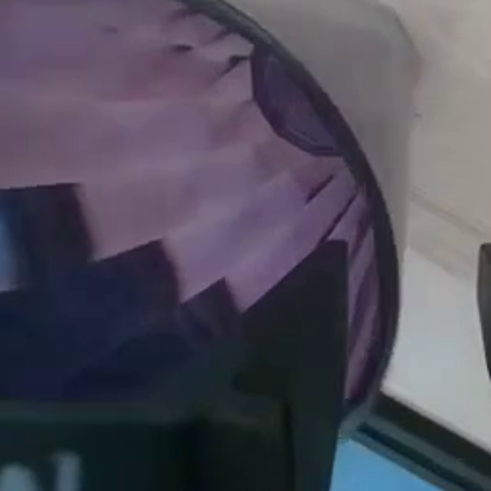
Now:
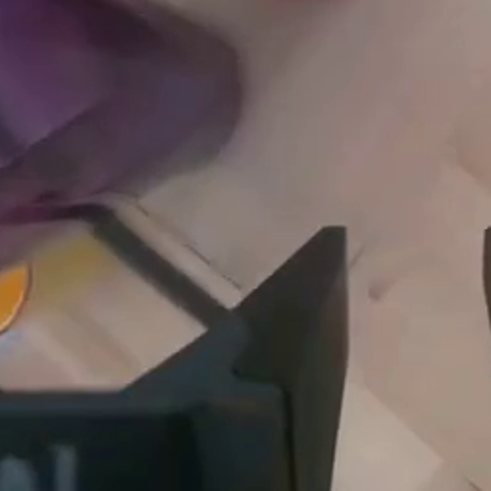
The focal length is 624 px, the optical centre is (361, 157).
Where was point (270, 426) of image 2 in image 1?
on the gripper
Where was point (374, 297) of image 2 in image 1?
out of view
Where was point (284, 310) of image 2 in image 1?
on the gripper
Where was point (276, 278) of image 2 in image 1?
on the gripper
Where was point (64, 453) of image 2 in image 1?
on the gripper
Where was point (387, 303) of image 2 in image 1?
out of view
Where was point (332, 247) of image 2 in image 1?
on the gripper
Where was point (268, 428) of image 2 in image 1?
on the gripper
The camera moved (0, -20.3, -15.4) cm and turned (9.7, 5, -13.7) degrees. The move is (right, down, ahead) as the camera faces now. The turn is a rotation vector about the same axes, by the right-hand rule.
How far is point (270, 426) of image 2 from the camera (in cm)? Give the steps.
Match in image 1: it moves with the camera, so can't triangulate
Estimated depth ≈ 4.7 cm
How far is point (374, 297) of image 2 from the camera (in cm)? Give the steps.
Match in image 1: out of view, so can't triangulate
Estimated depth ≈ 37.9 cm
